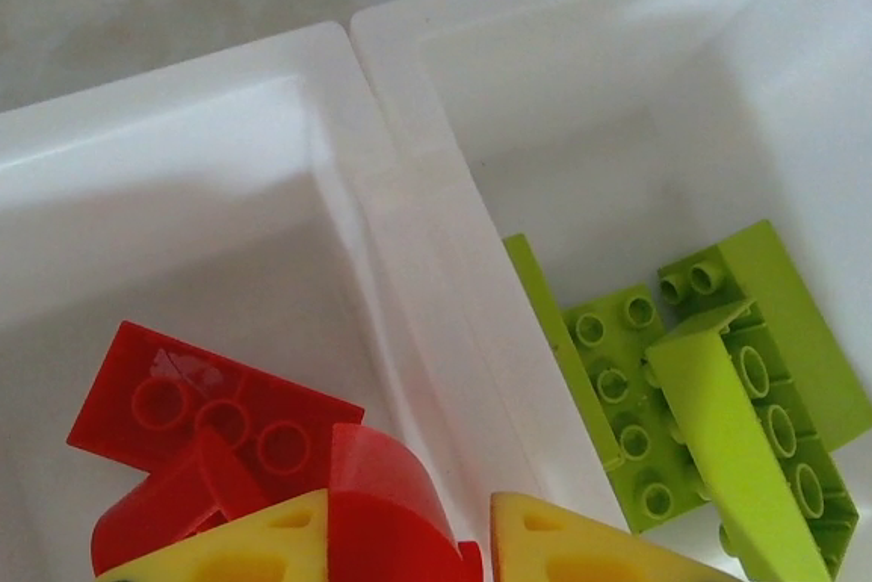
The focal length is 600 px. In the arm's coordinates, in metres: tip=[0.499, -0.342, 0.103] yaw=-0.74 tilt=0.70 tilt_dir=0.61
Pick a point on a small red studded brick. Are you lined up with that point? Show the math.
Small red studded brick: at (392, 558)
Spot straight below the gripper: (416, 522)
Gap right in the picture ~ -0.007 m
Gap up in the picture ~ -0.001 m
Picture right, in the arm's axes = (cos(yaw), sin(yaw)) = (cos(-0.74), sin(-0.74)) = (0.738, -0.674)
Picture up, in the arm's axes = (-sin(yaw), cos(yaw)) = (0.674, 0.738)
Move = gap right * picture right + gap up * picture up = -0.007 * (0.738, -0.674) + (-0.001) * (0.674, 0.738) = (-0.006, 0.004) m
Target = tip + move = (0.499, -0.342) + (-0.006, 0.004) = (0.493, -0.338) m
Length of the move = sqrt((-0.006)**2 + 0.004**2) = 0.007 m
Lined up (within 0.02 m)? 0.007 < 0.02, so yes
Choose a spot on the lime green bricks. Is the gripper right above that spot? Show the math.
Lime green bricks: at (695, 392)
Spot straight below the gripper: (416, 522)
Gap right in the picture ~ 0.075 m
Gap up in the picture ~ 0.025 m
Picture right, in the arm's axes = (cos(yaw), sin(yaw)) = (cos(-0.74), sin(-0.74)) = (0.738, -0.674)
Picture up, in the arm's axes = (-sin(yaw), cos(yaw)) = (0.674, 0.738)
Move = gap right * picture right + gap up * picture up = 0.075 * (0.738, -0.674) + 0.025 * (0.674, 0.738) = (0.072, -0.032) m
Target = tip + move = (0.499, -0.342) + (0.072, -0.032) = (0.571, -0.374) m
Length of the move = sqrt(0.072**2 + (-0.032)**2) = 0.079 m
Lined up (within 0.02 m)? 0.079 >= 0.02, so no
